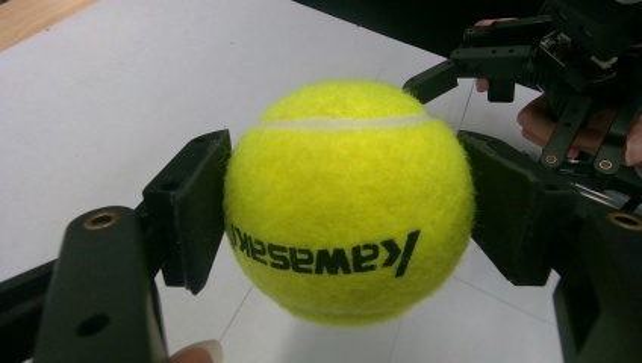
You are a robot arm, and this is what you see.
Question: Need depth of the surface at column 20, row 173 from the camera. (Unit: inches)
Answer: Approx. 8.8 in.

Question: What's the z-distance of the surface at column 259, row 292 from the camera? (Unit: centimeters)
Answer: Approx. 20.3 cm.

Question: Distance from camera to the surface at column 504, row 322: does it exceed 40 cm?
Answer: No.

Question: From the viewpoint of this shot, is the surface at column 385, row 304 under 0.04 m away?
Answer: No.

